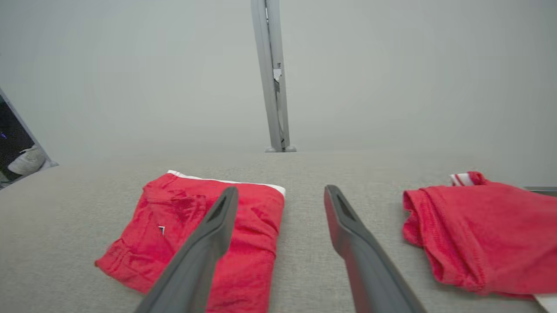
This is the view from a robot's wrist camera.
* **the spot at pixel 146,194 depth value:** 238 mm
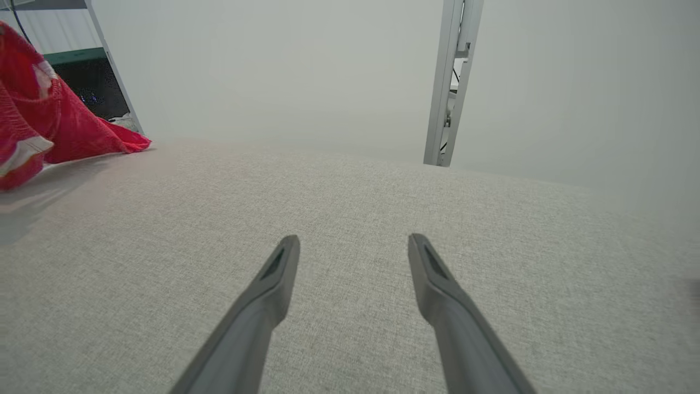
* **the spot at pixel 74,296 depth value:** 192 mm
